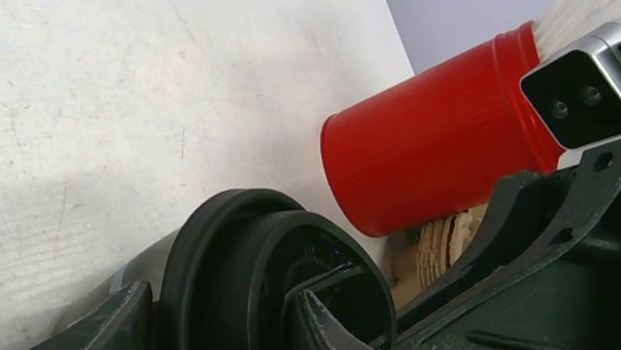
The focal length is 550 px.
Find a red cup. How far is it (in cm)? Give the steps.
Location: (415, 154)
Edges: (417, 76), (475, 205)
Span in the image = √((475 - 417)² + (205 - 76)²) = 141 px
Real span ≈ 9.7 cm
Depth = focal length · real span / span in the image = 550 · 9.7 / 141 = 37.8 cm
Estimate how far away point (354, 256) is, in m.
0.162
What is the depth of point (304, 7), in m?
0.447
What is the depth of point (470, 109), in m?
0.339
